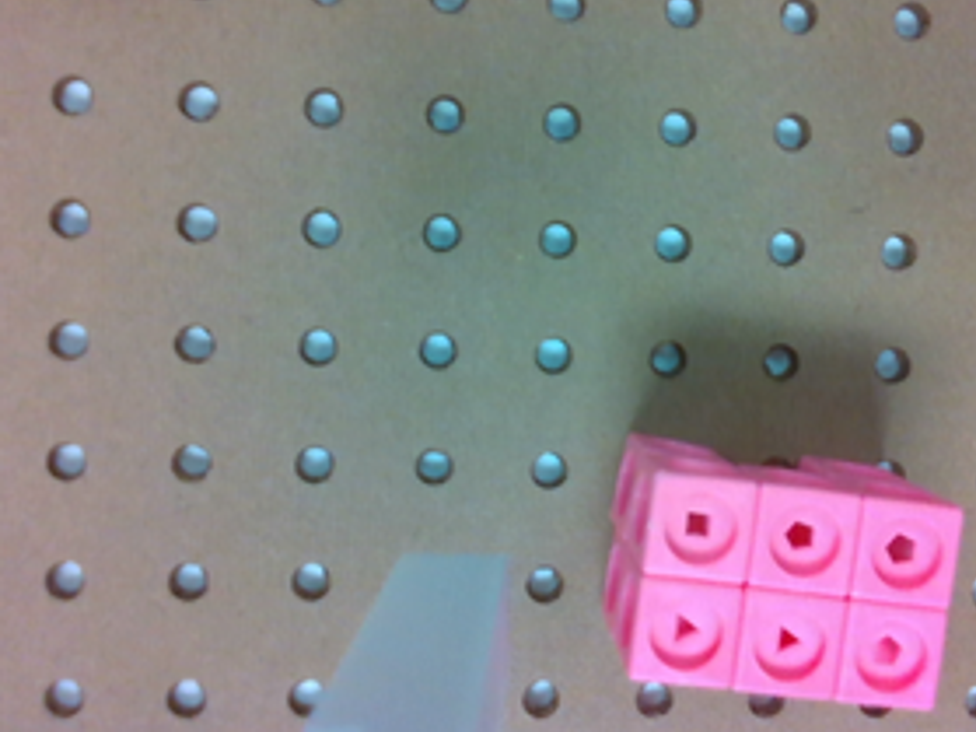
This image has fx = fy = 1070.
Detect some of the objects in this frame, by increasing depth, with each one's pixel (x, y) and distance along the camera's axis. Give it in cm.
- pink plastic block: [673, 632], 20.0 cm
- pink plastic block: [806, 523], 20.1 cm
- pink plastic block: [792, 646], 20.3 cm
- pink plastic block: [907, 555], 20.5 cm
- pink plastic block: [890, 653], 20.8 cm
- pink plastic block: [641, 453], 21.8 cm

